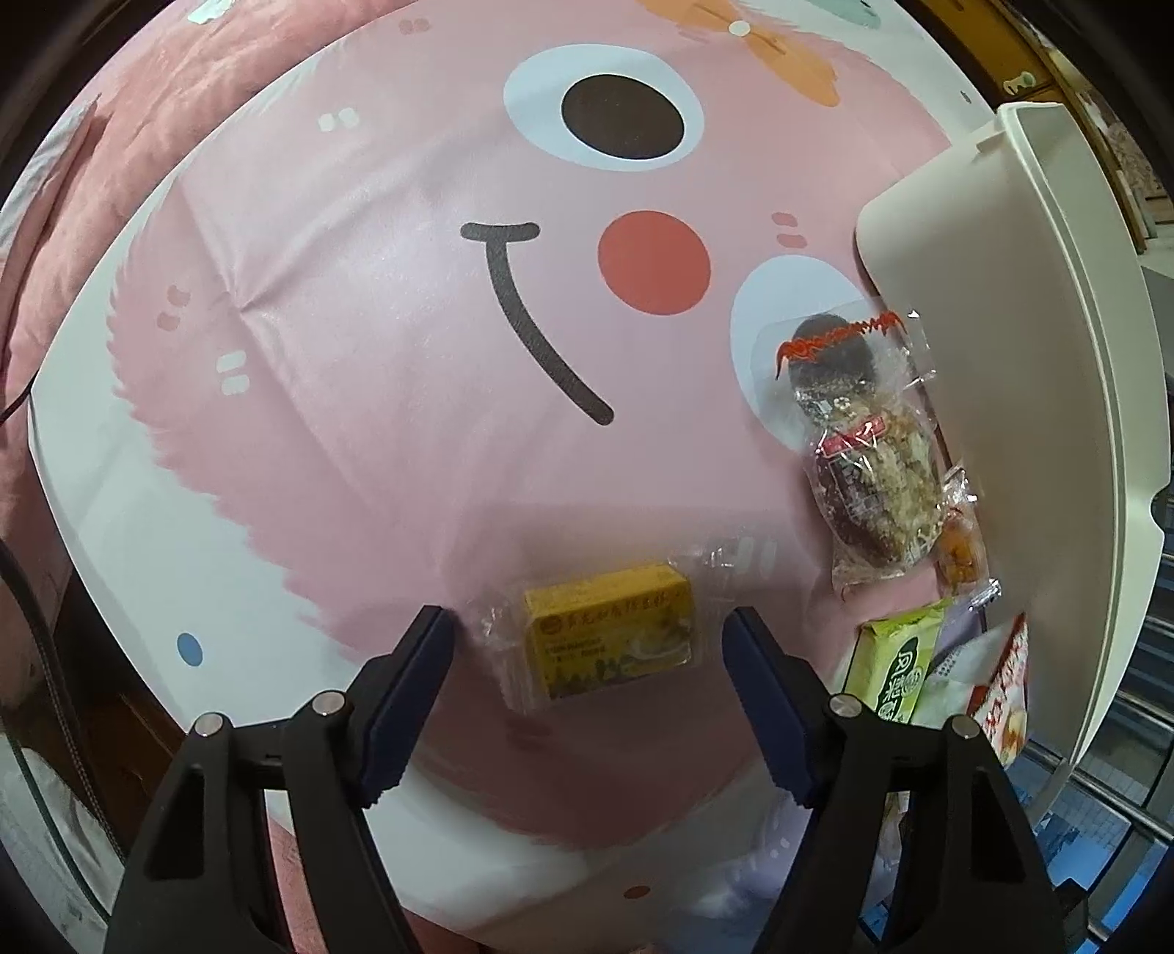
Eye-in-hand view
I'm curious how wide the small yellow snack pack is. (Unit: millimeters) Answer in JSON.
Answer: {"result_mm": 28}
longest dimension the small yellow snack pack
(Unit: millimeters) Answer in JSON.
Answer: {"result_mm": 43}
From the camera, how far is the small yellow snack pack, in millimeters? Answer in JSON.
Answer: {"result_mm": 103}
